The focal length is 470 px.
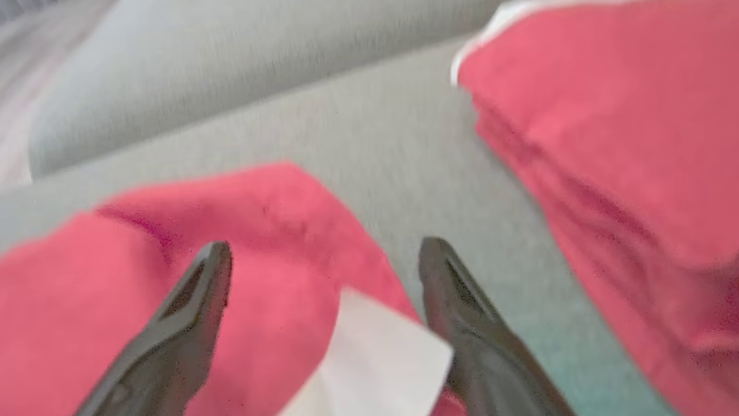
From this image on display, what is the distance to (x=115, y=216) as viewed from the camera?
13.6cm

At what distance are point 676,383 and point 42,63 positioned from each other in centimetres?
243.2

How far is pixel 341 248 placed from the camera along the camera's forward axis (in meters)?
0.126

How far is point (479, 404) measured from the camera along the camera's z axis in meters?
0.075

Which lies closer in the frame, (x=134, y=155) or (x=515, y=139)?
(x=515, y=139)

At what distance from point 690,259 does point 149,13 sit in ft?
2.037

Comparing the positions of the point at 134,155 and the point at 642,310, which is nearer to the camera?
the point at 642,310

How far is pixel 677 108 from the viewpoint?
5.24 inches

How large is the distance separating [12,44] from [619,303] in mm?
3123

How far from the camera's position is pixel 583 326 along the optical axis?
12.5 cm

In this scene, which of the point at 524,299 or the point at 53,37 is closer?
the point at 524,299

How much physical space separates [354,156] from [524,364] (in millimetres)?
140

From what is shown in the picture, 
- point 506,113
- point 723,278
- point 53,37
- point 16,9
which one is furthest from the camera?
point 16,9

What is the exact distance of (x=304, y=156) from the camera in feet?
0.703

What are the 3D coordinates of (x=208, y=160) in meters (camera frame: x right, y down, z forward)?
(-0.085, -0.025, 0.238)

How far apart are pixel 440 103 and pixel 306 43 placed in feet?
0.805

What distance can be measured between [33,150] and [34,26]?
110.84 inches

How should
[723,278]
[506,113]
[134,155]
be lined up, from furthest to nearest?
[134,155] → [506,113] → [723,278]

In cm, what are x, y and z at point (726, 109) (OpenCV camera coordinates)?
(9.2, -2.5, 12.8)

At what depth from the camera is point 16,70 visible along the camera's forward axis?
6.347ft

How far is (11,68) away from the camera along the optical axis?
1986 mm

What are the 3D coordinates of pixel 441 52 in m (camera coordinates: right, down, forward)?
(0.043, -0.094, 0.288)

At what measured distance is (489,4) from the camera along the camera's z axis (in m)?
0.439
